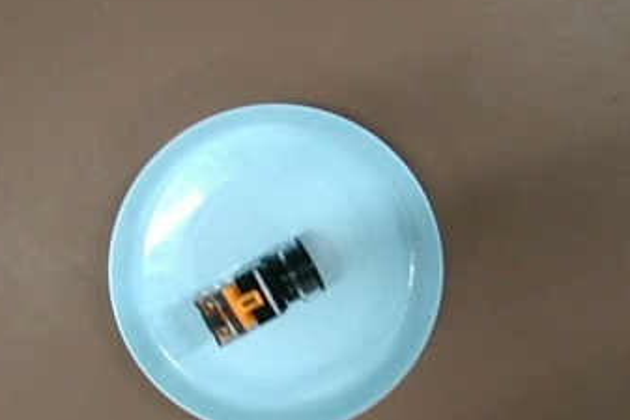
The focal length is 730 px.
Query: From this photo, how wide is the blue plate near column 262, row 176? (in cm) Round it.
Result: 18
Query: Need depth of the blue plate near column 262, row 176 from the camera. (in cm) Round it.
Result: 41
